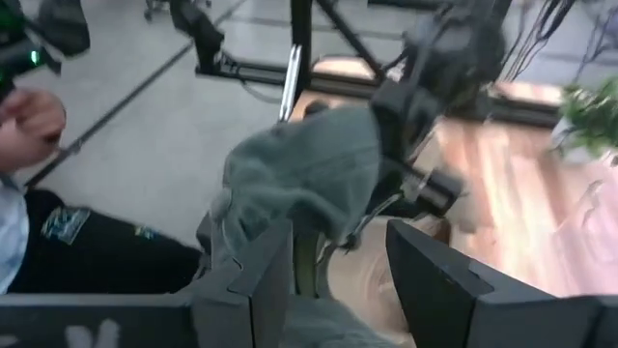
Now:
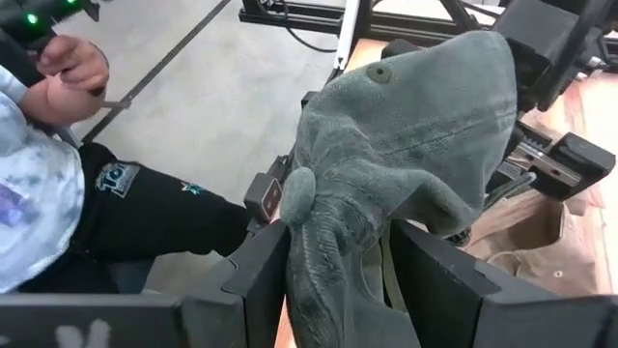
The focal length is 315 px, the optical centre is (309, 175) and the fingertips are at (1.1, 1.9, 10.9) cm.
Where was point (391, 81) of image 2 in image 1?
[285, 137]
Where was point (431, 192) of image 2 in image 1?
[313, 205]
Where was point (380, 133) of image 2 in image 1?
[281, 169]
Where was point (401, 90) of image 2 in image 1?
[292, 142]
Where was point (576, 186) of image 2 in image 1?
[445, 205]
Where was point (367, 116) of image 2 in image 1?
[271, 159]
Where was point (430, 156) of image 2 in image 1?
[315, 183]
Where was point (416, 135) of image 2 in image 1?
[305, 170]
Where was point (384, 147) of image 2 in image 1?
[284, 178]
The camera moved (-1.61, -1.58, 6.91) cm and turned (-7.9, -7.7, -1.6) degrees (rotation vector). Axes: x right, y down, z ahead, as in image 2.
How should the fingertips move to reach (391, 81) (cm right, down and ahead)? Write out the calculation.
Match in image 1: (285, 137)
Lens distortion: small
Without the rotation = (285, 137) rotated by (7.9, 7.7, 1.6) degrees = (329, 92)
Disparity in x = 329 - 391 = -62 px
Pixels from centre = 329 - 309 = 20 px
Depth = (focal length * move right - pixels from centre * move ahead) / disparity = (315 * (-1.61) - 20 * 6.91) / (-62) = (-507.15 - 138.2) / (-62) = -645.35 / (-62) = 10.4 cm
Right of the camera = (x - centre x) * depth / focal length = (391 - 309) * 10.4 / 315 = 2.7 cm
Down from the camera = (y - centre y) * depth / focal length = (81 - 175) * 10.4 / 315 = -3.1 cm
From the fingertips = (right, down, depth) - fingertips = (2.7, -3.1, 10.4) - (1.1, 1.9, 10.9) = (1.6, -5.0, -0.5) cm
Between the fingers? no
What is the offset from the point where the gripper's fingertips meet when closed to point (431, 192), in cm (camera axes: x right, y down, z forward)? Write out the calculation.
Match in image 1: (313, 205)
Lens distortion: small
Without the rotation = (313, 205) rotated by (7.9, 7.7, 1.6) degrees = (355, 162)
Disparity in x = 355 - 431 = -76 px
Pixels from centre = 355 - 309 = 46 px
Depth = (focal length * move right - pixels from centre * move ahead) / disparity = (315 * (-1.61) - 46 * 6.91) / (-76) = (-507.15 - 317.86) / (-76) = -825.01 / (-76) = 10.9 cm
Right of the camera = (x - centre x) * depth / focal length = (431 - 309) * 10.9 / 315 = 4.2 cm
Down from the camera = (y - centre y) * depth / focal length = (192 - 175) * 10.9 / 315 = 0.6 cm
From the fingertips = (right, down, depth) - fingertips = (4.2, 0.6, 10.9) - (1.1, 1.9, 10.9) = (3.1, -1.3, 0.0) cm
Between the fingers? maybe
